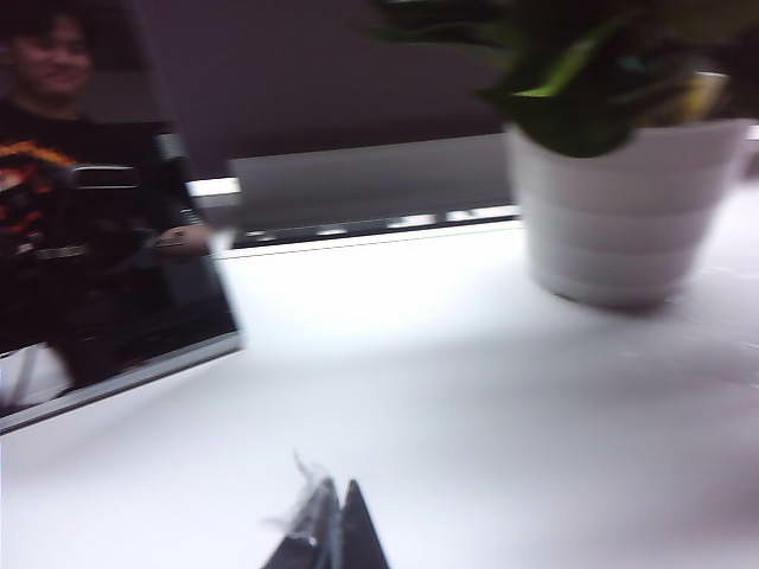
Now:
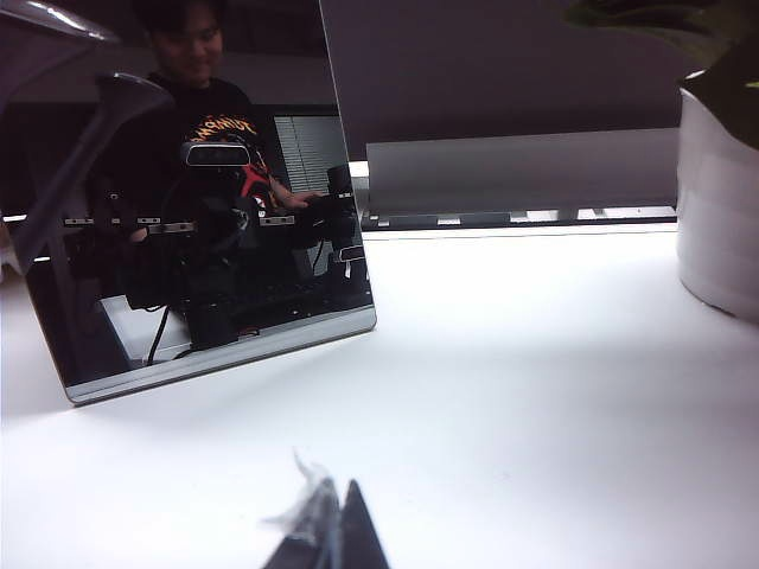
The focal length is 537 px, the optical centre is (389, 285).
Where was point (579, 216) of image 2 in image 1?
[448, 218]
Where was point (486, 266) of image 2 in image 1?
[360, 273]
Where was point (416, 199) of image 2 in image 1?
[294, 212]
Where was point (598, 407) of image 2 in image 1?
[456, 397]
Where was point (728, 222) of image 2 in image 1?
[559, 217]
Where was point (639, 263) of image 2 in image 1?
[498, 259]
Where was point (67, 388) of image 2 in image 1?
out of view
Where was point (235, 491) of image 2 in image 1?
[97, 529]
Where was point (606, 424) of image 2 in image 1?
[463, 412]
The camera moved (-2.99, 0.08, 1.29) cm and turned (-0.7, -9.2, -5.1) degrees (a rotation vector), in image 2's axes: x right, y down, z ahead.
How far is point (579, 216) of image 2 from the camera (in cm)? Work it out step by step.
Match in image 1: (448, 218)
Lens distortion: small
With the camera's turn undone = (448, 218) rotated by (0.7, 9.2, 5.1) degrees = (544, 219)
Parallax in x = 544 - 579 = -35 px
Pixels from centre = 544 - 389 = 155 px
Depth = (focal length · move right - pixels from centre · move ahead) / parallax = (537 · (-2.99) - 155 · 1.29) / (-35) = (-1605.63 - 199.95) / (-35) = -1805.58 / (-35) = 51.6 cm
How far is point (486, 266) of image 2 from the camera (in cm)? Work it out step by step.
Match in image 1: (360, 273)
Lens distortion: small
With the camera's turn undone = (360, 273) rotated by (0.7, 9.2, 5.1) degrees = (448, 268)
Parallax in x = 448 - 486 = -38 px
Pixels from centre = 448 - 389 = 59 px
Depth = (focal length · move right - pixels from centre · move ahead) / parallax = (537 · (-2.99) - 59 · 1.29) / (-38) = (-1605.63 - 76.11) / (-38) = -1681.74 / (-38) = 44.3 cm
